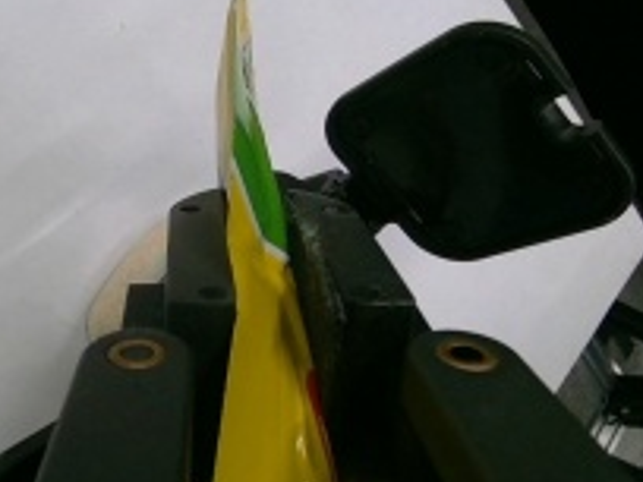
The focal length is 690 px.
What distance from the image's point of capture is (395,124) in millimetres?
216

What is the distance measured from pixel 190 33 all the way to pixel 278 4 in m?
0.056

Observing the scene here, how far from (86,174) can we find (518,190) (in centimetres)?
16.3

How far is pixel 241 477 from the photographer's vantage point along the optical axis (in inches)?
2.95

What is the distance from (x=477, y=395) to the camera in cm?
7.2

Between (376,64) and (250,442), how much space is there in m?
0.325

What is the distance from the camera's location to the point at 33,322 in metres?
0.248

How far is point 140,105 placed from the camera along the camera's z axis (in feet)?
0.951

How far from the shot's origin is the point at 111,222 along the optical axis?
0.899 ft

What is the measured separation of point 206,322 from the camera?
84 mm

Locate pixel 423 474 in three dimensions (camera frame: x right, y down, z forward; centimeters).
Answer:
(1.1, 2.5, 7.7)

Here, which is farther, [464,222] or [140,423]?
[464,222]

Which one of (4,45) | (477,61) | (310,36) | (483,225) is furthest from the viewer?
(310,36)

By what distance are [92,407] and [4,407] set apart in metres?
0.203

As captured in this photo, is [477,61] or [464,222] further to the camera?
[464,222]

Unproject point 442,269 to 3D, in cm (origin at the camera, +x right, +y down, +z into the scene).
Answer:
(6.2, 1.5, 38.2)

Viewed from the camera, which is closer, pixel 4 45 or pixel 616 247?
pixel 4 45

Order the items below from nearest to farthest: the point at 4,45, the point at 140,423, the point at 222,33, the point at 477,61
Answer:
the point at 140,423
the point at 477,61
the point at 4,45
the point at 222,33

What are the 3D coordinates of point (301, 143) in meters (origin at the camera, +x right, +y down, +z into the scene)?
(-0.011, -0.048, 0.340)

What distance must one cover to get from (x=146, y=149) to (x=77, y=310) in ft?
0.251

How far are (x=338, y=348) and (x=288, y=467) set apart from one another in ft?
0.049

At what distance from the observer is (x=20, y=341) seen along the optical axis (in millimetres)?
244

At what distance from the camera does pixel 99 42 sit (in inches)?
11.12
